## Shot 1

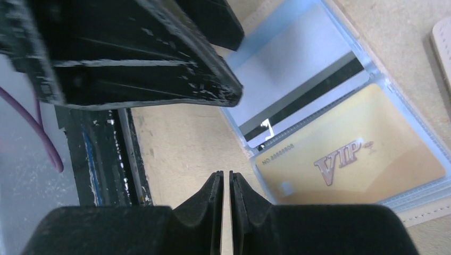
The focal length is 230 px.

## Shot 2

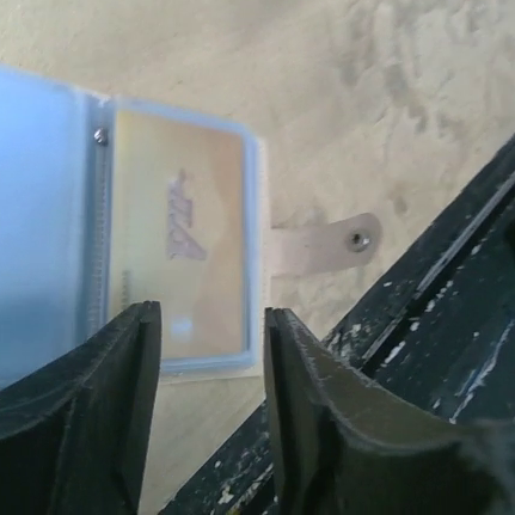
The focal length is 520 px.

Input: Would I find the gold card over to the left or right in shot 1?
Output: right
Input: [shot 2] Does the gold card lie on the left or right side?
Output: left
